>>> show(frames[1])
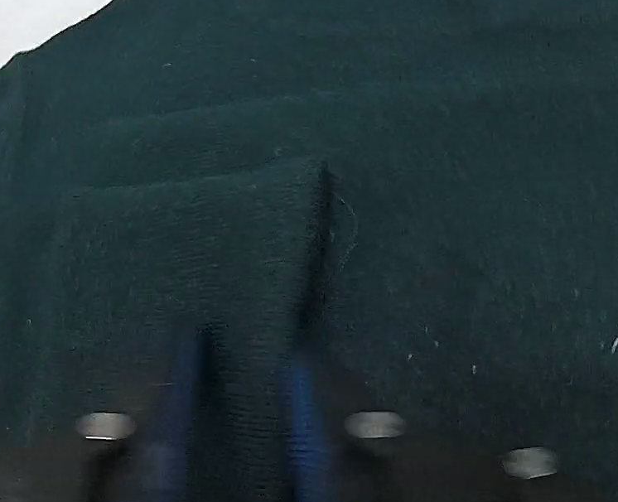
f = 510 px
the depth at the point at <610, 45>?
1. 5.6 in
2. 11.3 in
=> 1
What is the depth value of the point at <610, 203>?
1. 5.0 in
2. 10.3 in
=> 1
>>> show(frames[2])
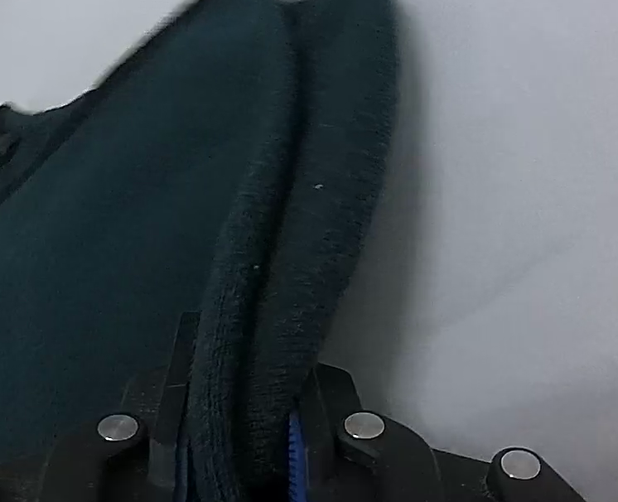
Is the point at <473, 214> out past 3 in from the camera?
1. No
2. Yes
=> 2
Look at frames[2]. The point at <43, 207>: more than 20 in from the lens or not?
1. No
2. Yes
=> 1
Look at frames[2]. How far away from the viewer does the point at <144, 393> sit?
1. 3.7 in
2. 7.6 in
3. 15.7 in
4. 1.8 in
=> 1
